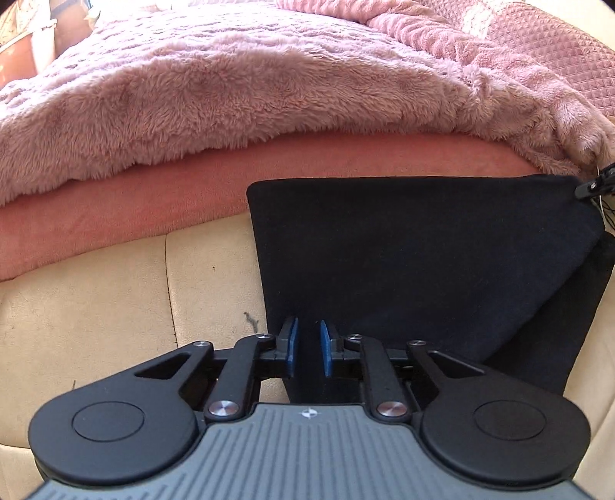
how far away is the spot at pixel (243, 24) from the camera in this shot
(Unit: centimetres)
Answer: 58.9
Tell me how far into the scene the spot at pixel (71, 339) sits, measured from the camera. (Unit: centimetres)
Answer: 14.6
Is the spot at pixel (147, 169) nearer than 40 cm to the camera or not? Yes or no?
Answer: Yes
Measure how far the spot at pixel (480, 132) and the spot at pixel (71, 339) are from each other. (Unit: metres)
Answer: 0.534
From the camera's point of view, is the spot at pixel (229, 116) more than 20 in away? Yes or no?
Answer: No
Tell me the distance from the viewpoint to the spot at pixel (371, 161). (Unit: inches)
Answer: 11.2
